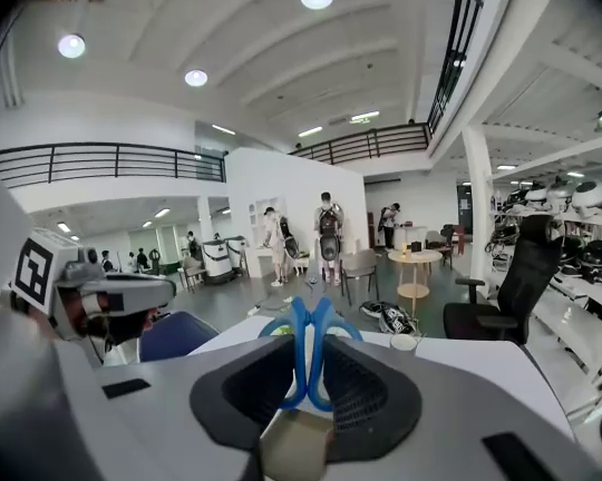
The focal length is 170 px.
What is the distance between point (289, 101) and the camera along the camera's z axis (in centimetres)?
534.4

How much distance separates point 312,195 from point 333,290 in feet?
6.664

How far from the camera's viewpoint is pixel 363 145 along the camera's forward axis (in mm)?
4281

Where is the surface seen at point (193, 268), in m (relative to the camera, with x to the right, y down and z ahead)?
(-2.538, 0.633, 3.583)

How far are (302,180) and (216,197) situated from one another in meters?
2.796

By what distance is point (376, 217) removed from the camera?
5.225 m

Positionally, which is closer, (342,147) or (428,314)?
(428,314)

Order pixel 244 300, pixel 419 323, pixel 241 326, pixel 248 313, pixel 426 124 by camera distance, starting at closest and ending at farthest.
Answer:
pixel 241 326, pixel 419 323, pixel 248 313, pixel 244 300, pixel 426 124

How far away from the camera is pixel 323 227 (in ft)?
9.717

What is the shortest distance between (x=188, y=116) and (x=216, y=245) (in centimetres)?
401.6

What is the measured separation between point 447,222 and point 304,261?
4599mm

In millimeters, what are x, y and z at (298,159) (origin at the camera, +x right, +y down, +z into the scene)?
(-73, -1804, 3599)

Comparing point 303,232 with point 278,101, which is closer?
point 303,232

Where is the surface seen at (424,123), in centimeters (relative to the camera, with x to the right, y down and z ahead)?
(323.0, -323.8, 341.1)

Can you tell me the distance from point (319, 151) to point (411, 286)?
4.711m

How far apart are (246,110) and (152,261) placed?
6.040 m

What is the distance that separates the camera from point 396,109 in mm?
5423

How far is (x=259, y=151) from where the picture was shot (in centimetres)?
401.0

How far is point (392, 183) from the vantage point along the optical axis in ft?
15.746

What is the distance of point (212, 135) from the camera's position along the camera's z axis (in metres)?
5.403

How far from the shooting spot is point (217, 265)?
3828 mm

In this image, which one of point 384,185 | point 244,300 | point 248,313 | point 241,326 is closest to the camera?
point 241,326

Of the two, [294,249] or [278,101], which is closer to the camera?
[294,249]
